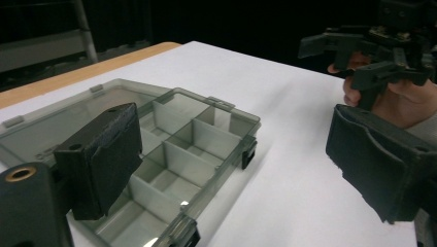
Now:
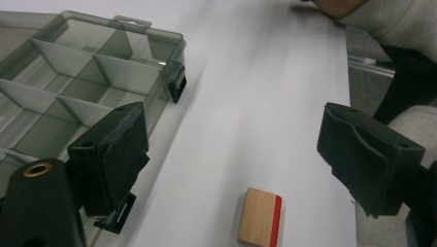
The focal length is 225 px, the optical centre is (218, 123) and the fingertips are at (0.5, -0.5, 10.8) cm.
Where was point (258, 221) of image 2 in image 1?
out of view
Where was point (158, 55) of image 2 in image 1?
[234, 129]
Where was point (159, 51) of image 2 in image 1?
[236, 127]
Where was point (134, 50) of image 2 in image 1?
[215, 123]
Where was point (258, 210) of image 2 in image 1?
out of view
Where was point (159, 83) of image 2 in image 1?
[236, 150]
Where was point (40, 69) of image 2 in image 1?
[146, 121]
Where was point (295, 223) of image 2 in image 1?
out of view
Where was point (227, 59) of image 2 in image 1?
[290, 144]
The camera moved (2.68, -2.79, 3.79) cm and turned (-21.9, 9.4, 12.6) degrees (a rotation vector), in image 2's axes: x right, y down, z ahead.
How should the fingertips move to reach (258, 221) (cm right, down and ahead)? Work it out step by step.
Match in image 1: out of view, so can't triangulate
Depth by eye ≈ 14.9 cm
Right of the camera = (x − centre x) × depth / focal length = (258 − 218) × 14.9 / 225 = 2.6 cm
Down from the camera = (y − centre y) × depth / focal length = (221 − 123) × 14.9 / 225 = 6.5 cm
Offset = (right, down, depth) − fingertips = (2.6, 6.5, 14.9) − (0.5, -0.5, 10.8) = (2.1, 7.0, 4.1) cm
Between the fingers? no
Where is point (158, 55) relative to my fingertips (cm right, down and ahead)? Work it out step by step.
Match in image 1: (234, 129)
Lens distortion: small
Corrected for the turn = (234, 129) rotated by (21.9, -9.4, -12.6) degrees = (188, 40)
Parallax in x = 188 − 158 = 30 px
Pixels from centre = 188 − 218 = -30 px
Depth = (focal length × move right − pixels from centre × move ahead) / parallax = (225 × 2.68 − (-30) × 3.79) / 30 = (603 − (-113.7)) / 30 = 716.7 / 30 = 23.9 cm
Right of the camera = (x − centre x) × depth / focal length = (158 − 218) × 23.9 / 225 = -6.4 cm
Down from the camera = (y − centre y) × depth / focal length = (55 − 123) × 23.9 / 225 = -7.2 cm
Offset = (right, down, depth) − fingertips = (-6.4, -7.2, 23.9) − (0.5, -0.5, 10.8) = (-6.9, -6.7, 13.1) cm
Between the fingers? no
